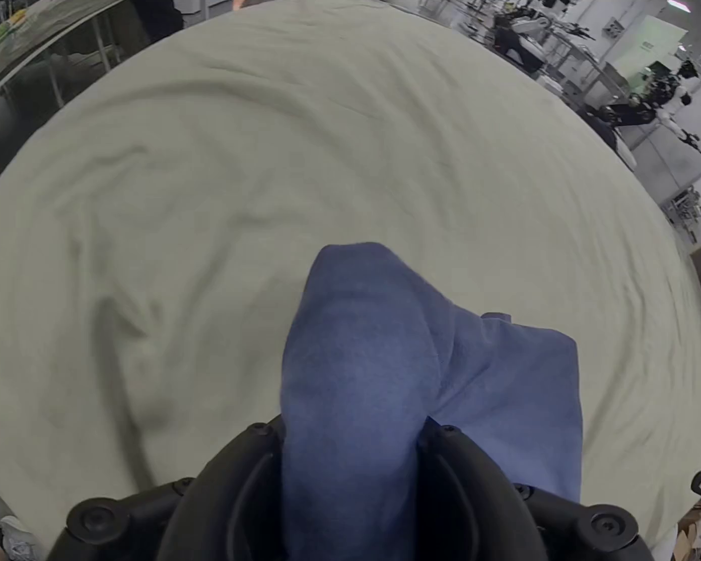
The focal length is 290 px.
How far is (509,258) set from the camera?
214 millimetres

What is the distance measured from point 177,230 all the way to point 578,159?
641mm

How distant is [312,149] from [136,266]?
14.9cm

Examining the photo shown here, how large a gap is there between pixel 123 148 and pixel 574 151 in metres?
0.69

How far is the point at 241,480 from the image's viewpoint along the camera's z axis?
68 mm

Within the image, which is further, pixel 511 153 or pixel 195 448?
pixel 511 153

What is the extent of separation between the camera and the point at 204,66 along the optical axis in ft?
0.75

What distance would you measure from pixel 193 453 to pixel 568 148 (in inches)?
26.73

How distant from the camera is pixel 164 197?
15.5 cm

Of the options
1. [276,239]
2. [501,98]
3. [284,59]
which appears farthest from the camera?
[501,98]

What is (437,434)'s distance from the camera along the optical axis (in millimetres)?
90

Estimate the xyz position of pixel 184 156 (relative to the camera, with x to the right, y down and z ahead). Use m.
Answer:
(-0.120, -0.090, 0.173)

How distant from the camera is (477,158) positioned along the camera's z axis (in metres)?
0.27

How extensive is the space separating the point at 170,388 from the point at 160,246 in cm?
7.9

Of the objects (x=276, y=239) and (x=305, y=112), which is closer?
(x=276, y=239)

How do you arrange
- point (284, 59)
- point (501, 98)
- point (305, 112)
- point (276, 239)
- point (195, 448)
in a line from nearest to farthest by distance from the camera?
1. point (195, 448)
2. point (276, 239)
3. point (305, 112)
4. point (284, 59)
5. point (501, 98)

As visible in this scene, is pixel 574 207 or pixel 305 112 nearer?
pixel 305 112

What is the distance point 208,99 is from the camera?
8.11 inches

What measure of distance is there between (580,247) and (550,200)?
0.07 meters

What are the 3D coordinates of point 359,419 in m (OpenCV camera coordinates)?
(0.003, 0.046, 0.088)

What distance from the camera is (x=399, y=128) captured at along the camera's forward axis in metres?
0.25

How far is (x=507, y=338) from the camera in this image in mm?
160

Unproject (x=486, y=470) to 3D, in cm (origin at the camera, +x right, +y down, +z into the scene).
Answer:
(4.2, 5.8, 6.8)
